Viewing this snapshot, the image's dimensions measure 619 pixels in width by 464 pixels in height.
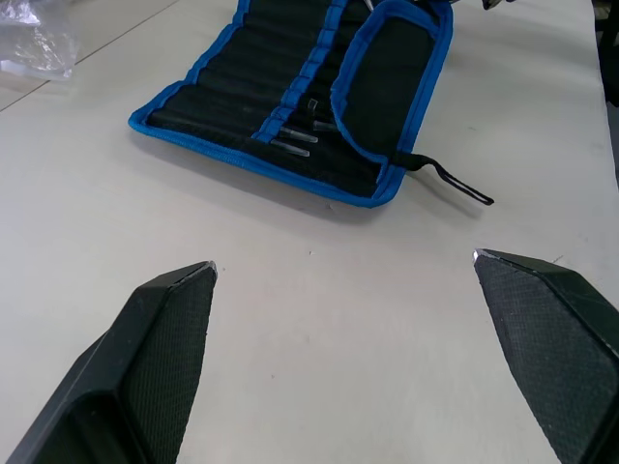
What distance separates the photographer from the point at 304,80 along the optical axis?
0.909 ft

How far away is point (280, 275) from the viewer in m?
0.19

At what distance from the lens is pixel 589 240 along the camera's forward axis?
0.754 feet

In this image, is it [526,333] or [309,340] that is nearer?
[526,333]

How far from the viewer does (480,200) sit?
9.07 inches

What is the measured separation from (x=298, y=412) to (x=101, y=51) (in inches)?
11.47

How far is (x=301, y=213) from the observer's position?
0.712 ft

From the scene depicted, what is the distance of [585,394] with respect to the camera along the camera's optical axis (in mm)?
62

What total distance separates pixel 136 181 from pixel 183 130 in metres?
0.04

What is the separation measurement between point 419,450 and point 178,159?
7.78 inches

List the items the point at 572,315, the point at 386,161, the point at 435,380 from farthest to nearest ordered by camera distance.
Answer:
the point at 386,161 → the point at 435,380 → the point at 572,315

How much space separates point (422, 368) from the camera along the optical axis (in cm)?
17.0

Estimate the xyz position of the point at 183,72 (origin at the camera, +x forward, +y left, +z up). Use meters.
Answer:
(0.281, 0.094, 0.118)

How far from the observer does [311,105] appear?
0.26m

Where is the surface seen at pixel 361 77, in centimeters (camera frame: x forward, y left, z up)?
(26.8, -3.6, 10.8)

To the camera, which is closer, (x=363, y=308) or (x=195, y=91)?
(x=363, y=308)

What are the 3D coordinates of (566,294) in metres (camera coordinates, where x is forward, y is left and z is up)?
(0.069, -0.047, -0.012)

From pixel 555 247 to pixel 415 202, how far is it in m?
0.09

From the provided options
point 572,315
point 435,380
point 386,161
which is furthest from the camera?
point 386,161

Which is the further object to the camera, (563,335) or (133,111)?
(133,111)

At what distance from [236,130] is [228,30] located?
0.13m

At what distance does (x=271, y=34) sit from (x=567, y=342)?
1.033 ft

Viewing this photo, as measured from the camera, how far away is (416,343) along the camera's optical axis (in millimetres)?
177
